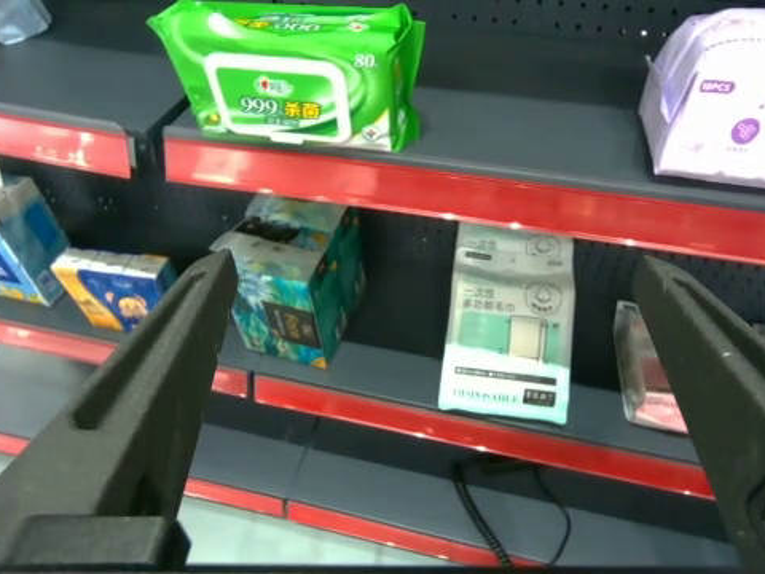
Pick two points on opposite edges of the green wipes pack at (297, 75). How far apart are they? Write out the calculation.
True size ≈ 19.1 cm
Edge pixels: (176, 72), (415, 79)
Apparent size = √((415 - 176)² + (79 - 72)²) = 239 px
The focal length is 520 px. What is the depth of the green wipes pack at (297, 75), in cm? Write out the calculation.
Depth = focal length · true size / apparent size = 520 · 19.1 / 239 = 41.6 cm
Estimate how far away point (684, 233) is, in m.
0.42
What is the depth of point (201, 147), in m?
0.46
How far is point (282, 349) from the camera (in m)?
0.74
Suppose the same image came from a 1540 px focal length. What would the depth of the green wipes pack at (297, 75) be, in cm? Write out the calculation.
Depth = focal length · true size / apparent size = 1540 · 19.1 / 239 = 123.1 cm
